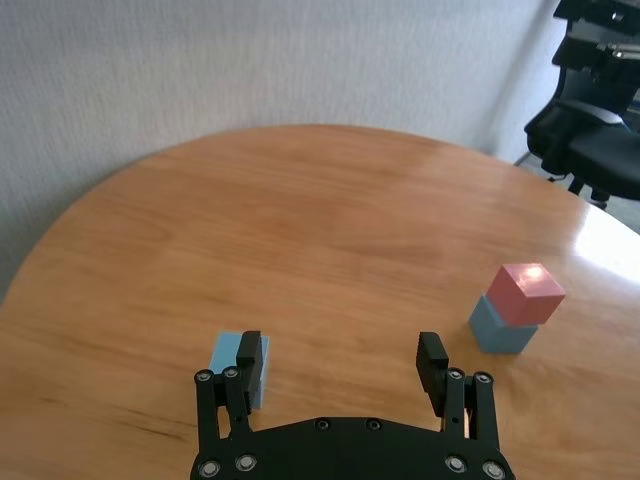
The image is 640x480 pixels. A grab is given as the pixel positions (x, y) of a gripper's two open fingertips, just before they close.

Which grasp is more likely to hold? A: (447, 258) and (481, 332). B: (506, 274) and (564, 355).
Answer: B

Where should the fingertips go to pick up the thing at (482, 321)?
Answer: [[466, 295], [561, 328]]

